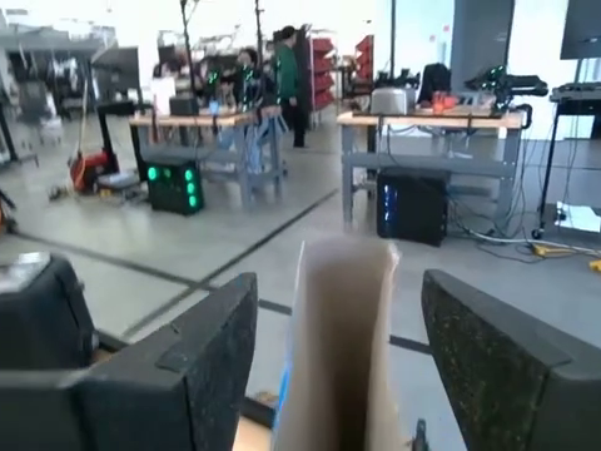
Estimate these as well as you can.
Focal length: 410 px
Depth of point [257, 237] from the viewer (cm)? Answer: 321.4 cm from the camera.
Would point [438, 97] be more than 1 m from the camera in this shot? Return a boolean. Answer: true
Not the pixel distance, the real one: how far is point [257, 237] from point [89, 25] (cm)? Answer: That's roughly 374.8 cm.
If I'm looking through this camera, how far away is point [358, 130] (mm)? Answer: About 3448 mm.
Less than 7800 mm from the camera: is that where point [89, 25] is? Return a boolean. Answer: true
